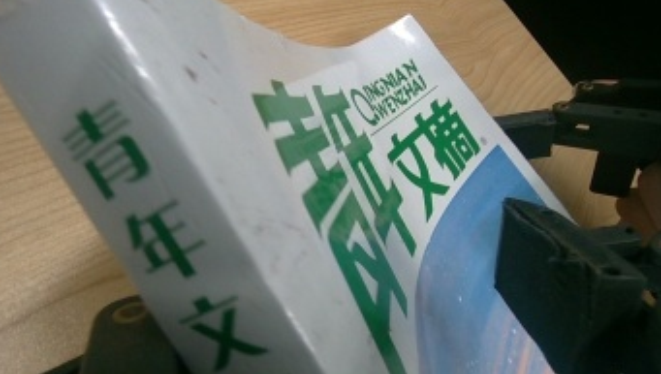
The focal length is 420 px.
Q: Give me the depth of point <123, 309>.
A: 6.7cm.
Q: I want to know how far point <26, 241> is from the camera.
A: 10.1cm.
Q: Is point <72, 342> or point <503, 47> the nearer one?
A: Point <72, 342>.
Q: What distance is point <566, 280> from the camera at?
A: 7.2cm.
